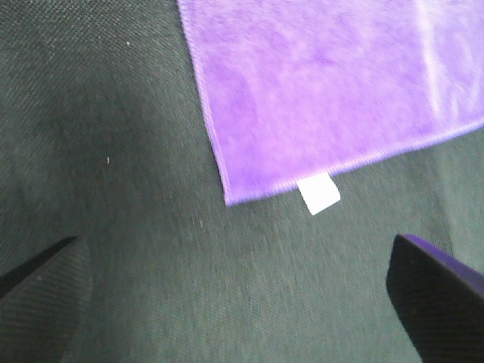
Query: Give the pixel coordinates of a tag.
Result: (319, 193)
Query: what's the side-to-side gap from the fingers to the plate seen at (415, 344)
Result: Not found
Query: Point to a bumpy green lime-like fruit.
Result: Bumpy green lime-like fruit not found
